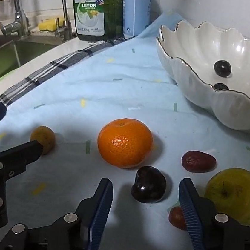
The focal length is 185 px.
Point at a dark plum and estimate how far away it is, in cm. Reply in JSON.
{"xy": [148, 188], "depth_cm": 12.9}
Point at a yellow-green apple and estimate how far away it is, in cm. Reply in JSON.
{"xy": [234, 194], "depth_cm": 10.5}
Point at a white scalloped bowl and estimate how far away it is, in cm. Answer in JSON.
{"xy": [248, 119], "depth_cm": 14.3}
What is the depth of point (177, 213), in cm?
12.4
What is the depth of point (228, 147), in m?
0.18
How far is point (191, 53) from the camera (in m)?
0.29
